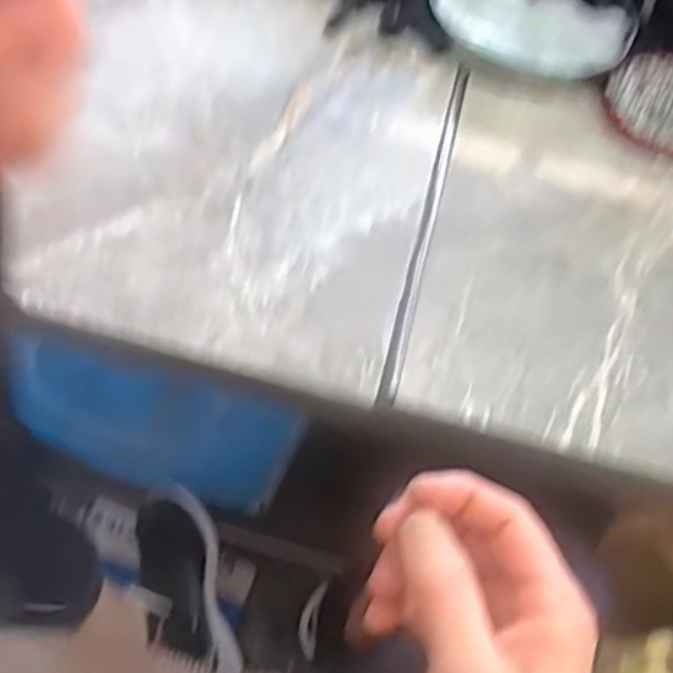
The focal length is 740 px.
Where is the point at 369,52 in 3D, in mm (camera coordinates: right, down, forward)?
(22, -192, 492)

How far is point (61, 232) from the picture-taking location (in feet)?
1.349

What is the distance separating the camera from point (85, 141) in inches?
17.15

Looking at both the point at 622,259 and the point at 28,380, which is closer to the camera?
the point at 622,259

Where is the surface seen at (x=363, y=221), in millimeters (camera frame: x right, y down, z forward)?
(16, -68, 435)

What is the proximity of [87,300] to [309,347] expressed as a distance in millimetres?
123

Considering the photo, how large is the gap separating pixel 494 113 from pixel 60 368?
85.8cm

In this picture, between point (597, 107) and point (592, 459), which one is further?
point (597, 107)

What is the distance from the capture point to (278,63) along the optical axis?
18.96 inches

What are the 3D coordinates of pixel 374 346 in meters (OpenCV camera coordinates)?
(0.021, 0.005, 0.402)

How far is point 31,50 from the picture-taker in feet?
0.537

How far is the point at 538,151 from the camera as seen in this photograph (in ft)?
1.551

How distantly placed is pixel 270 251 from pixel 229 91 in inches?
4.85

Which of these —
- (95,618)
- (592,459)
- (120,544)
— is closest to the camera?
(592,459)

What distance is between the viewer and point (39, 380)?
44.36 inches

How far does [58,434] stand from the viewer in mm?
1127

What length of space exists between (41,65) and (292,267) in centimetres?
25.4

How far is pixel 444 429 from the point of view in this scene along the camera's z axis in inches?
15.37

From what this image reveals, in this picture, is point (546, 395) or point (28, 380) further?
point (28, 380)

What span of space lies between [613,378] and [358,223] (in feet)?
0.547

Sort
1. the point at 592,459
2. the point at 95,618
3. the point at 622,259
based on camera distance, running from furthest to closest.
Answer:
1. the point at 95,618
2. the point at 622,259
3. the point at 592,459

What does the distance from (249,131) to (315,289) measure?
11.7 cm

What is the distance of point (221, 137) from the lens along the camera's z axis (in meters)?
0.449
